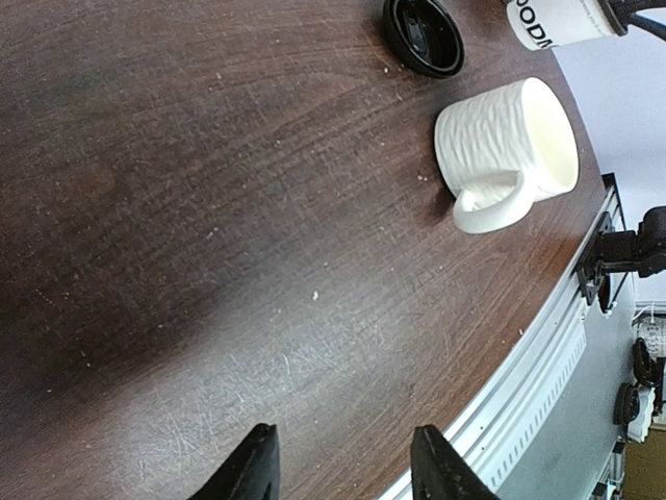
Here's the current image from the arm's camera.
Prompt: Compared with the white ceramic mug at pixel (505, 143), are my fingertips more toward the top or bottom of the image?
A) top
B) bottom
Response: B) bottom

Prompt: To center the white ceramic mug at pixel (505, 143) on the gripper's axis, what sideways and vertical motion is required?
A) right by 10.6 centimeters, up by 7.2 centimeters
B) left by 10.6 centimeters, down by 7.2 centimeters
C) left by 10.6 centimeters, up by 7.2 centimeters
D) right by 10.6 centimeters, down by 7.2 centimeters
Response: A) right by 10.6 centimeters, up by 7.2 centimeters

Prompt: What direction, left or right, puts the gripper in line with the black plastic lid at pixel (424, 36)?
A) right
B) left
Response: A) right

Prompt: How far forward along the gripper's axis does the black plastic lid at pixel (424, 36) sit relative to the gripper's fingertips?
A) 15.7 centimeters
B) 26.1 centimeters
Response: B) 26.1 centimeters

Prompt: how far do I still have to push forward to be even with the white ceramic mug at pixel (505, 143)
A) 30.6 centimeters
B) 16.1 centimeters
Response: B) 16.1 centimeters

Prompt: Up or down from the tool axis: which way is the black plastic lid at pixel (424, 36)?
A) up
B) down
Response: A) up

